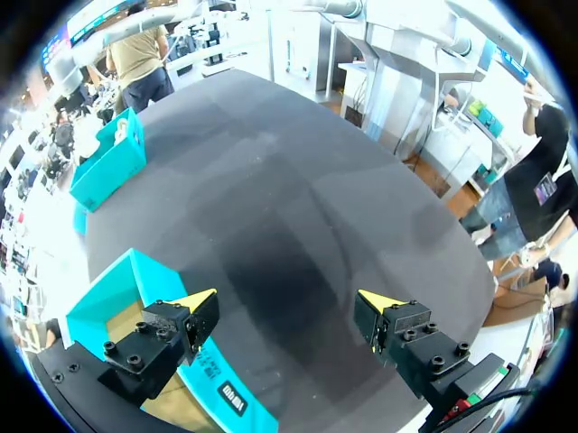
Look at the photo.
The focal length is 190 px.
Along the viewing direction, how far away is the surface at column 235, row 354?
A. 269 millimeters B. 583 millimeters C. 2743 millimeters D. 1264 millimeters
A. 269 millimeters
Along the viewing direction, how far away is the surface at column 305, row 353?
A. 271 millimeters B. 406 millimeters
A. 271 millimeters
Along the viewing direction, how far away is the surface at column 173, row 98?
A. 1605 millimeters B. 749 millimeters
B. 749 millimeters
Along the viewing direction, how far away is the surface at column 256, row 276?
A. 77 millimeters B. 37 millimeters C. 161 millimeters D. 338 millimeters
D. 338 millimeters
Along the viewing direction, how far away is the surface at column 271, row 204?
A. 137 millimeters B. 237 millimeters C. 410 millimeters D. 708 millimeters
C. 410 millimeters
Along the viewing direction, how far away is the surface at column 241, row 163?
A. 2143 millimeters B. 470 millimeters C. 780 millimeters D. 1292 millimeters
B. 470 millimeters
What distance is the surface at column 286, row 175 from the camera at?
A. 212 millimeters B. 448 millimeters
B. 448 millimeters
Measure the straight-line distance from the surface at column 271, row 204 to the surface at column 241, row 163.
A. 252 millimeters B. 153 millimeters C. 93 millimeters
B. 153 millimeters
